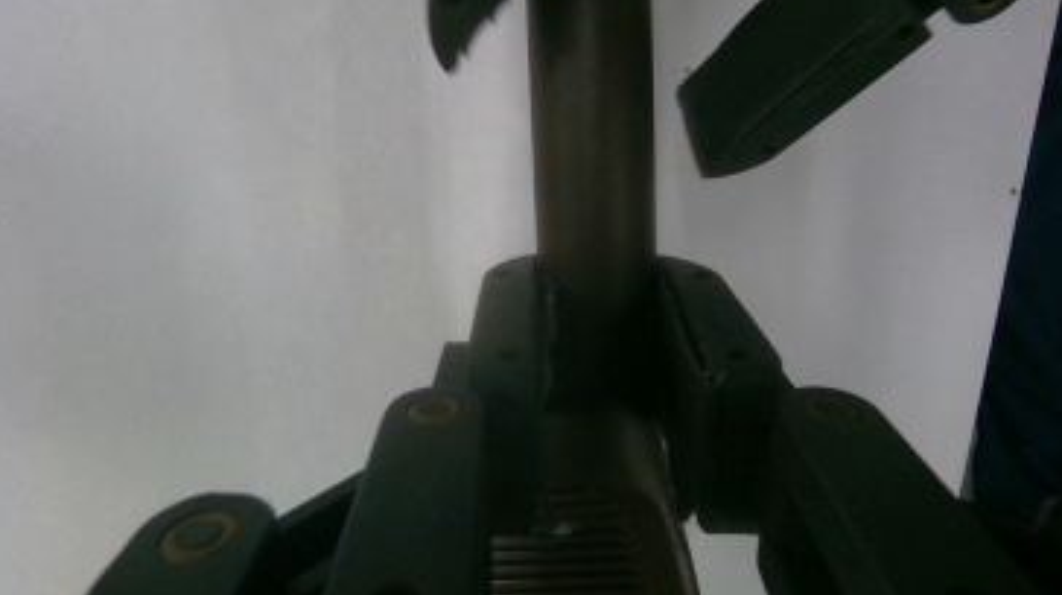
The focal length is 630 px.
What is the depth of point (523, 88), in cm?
16.2
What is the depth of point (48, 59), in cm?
15.3
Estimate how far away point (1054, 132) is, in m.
0.27
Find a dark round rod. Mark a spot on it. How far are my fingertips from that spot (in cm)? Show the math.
Where the fingertips would meet: at (594, 307), depth ≈ 11.2 cm
Dark round rod: at (590, 16), depth ≈ 7.6 cm
Ahead = object depth − fingertip depth = 7.6 − 11.2 = -3.6 cm
Right of the fingertips ≈ -0.4 cm
Down from the fingertips ≈ -3.7 cm
Straight-line distance = √(ahead² + right² + down²) = √((-3.6)² + (-0.4)² + (-3.7)²) = 5.2 cm
